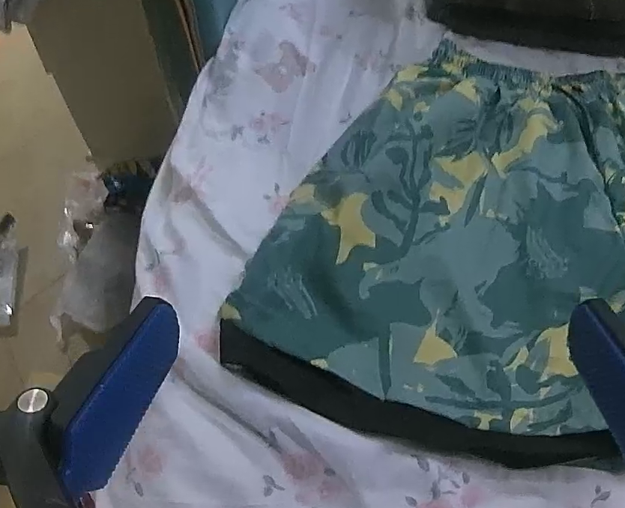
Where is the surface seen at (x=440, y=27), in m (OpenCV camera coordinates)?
(0.140, -0.251, 0.457)

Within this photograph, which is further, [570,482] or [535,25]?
[535,25]

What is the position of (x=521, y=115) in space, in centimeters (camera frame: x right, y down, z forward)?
(17.8, -11.5, 35.2)

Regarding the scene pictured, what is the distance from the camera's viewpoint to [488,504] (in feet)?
0.684

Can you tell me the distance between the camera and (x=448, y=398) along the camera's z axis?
23.8 centimetres

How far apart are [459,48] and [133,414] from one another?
0.479m

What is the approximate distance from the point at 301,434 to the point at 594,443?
158 millimetres

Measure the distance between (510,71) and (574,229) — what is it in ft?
0.651

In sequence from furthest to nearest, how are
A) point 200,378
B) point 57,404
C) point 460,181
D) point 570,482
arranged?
point 460,181 > point 200,378 > point 570,482 > point 57,404

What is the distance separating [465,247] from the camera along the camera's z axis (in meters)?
0.297

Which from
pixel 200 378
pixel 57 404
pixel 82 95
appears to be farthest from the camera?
pixel 82 95

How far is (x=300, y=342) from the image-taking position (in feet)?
0.866

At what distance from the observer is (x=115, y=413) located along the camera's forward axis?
0.084 m

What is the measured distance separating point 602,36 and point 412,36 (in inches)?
8.92

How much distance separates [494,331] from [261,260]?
0.490 ft

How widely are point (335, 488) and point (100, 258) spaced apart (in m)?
0.702

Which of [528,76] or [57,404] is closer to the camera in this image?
[57,404]

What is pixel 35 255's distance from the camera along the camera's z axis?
0.939 m

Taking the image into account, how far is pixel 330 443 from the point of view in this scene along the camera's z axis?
0.232 metres

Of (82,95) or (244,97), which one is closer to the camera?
(244,97)

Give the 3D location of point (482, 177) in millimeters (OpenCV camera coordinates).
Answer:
(129, -56, 331)

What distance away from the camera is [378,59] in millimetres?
442

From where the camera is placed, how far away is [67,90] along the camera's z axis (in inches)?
29.47
